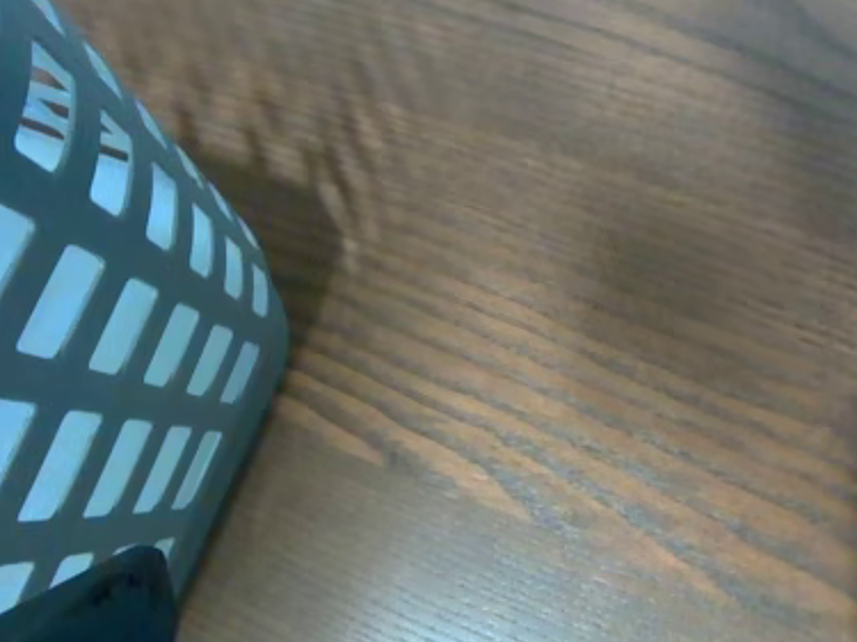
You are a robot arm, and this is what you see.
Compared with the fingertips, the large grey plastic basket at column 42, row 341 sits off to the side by 4 in left.
